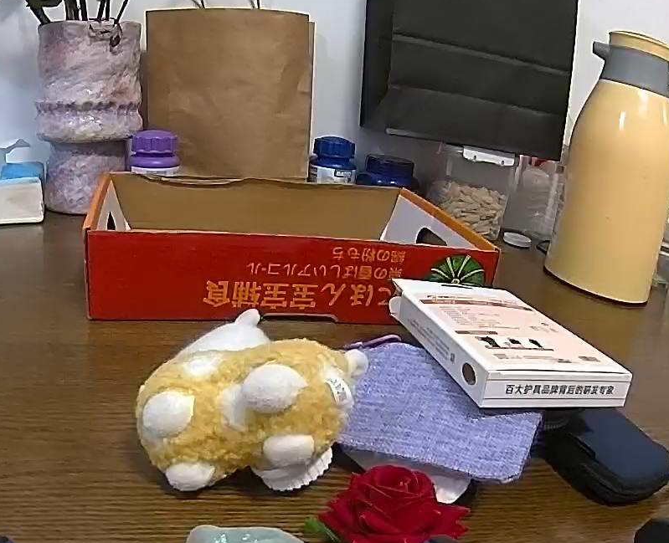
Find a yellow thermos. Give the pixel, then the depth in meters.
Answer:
(616,172), 0.648 meters

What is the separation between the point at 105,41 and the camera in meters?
0.641

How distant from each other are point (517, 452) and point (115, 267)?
293mm

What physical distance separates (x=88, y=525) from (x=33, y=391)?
126mm

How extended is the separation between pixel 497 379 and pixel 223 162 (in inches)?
21.47

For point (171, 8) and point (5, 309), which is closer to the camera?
point (5, 309)

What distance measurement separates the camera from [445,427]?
11.67 inches

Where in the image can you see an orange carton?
(283, 263)

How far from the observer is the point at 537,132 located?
2.569 ft

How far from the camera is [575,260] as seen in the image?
695mm

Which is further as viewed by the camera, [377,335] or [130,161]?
[130,161]

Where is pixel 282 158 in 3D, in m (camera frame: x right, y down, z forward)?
(-0.061, -0.142, 0.774)

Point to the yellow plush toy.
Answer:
(239, 405)

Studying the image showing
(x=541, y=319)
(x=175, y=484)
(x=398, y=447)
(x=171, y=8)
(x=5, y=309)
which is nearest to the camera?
(x=175, y=484)

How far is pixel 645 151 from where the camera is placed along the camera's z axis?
2.075 ft

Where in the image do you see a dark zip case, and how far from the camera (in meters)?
[614, 453], 0.323 meters

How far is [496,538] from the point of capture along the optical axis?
27.6 centimetres

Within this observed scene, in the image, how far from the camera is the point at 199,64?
2.386ft

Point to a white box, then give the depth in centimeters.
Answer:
(510, 351), 31.6 centimeters

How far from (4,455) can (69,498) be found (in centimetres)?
5.1

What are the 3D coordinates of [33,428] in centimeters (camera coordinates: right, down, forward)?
(-16.0, 8.1, 29.9)

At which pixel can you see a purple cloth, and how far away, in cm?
(434, 417), 30.4 cm

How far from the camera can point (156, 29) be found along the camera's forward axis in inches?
28.22
